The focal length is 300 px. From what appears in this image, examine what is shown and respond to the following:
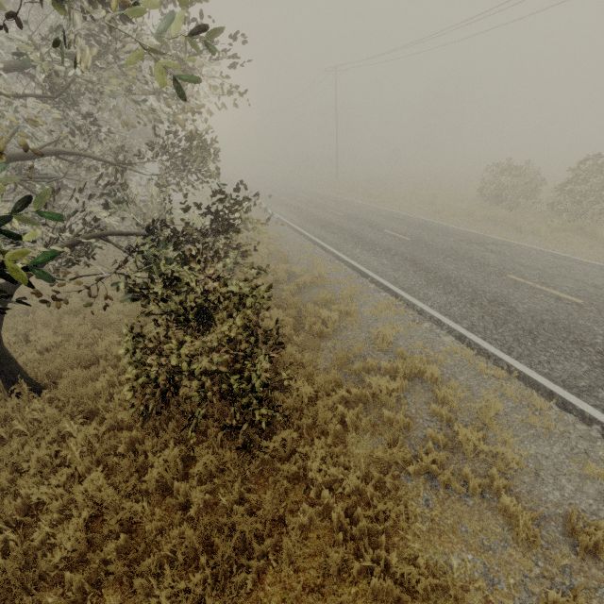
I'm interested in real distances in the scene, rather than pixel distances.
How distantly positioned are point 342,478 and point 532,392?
4.23 metres

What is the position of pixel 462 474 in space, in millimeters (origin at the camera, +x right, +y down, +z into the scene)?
(2462, 2635, 4621)

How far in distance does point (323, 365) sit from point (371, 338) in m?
1.63

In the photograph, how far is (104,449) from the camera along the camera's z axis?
5.73 metres

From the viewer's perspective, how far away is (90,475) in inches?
209

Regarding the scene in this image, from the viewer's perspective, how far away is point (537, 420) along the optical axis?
5.37 metres

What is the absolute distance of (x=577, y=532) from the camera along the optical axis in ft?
12.5

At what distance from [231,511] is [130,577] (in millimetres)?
1394

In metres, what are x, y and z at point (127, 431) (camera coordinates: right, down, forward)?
(-3.59, 2.68, 6.23)

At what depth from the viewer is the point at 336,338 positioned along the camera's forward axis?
8.27m

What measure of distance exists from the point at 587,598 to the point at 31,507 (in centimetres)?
783

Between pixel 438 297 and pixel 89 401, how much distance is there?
9.48m

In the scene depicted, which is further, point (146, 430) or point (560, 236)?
point (560, 236)

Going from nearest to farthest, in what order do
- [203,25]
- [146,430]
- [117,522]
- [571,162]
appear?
[203,25], [117,522], [146,430], [571,162]

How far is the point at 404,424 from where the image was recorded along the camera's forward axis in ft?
18.1

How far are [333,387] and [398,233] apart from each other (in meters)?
11.4

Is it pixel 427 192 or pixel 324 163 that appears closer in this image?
pixel 427 192

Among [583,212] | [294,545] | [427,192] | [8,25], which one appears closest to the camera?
[294,545]

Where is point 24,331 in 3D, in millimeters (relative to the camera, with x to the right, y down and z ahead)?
(-9239, 988, 10039)

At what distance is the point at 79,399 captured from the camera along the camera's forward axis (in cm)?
666

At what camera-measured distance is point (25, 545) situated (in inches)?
167

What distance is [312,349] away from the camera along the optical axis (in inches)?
316

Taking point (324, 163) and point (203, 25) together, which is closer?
point (203, 25)
